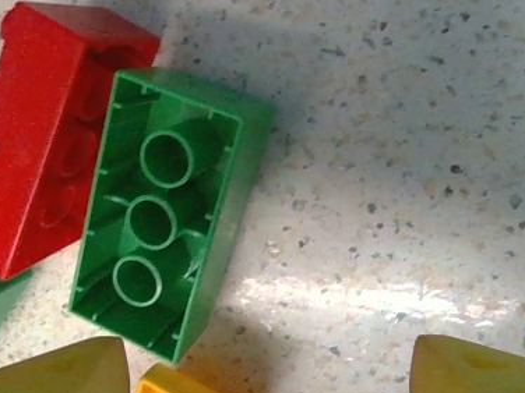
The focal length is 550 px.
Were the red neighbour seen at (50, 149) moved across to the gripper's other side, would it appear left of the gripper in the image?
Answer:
No.
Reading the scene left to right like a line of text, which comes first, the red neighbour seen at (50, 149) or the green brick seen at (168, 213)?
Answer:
The red neighbour.
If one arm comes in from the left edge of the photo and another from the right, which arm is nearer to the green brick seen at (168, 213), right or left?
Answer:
Left.
